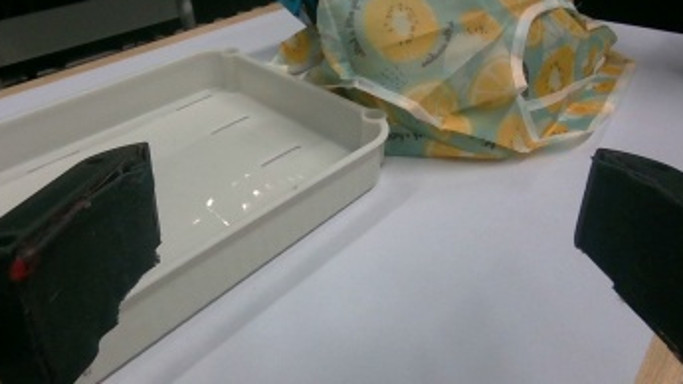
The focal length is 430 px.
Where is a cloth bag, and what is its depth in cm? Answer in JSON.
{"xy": [472, 58], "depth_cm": 26.9}
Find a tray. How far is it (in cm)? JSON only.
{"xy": [323, 121], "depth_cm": 31.9}
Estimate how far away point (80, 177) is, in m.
0.073
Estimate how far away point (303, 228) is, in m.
0.240
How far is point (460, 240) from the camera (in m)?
0.238
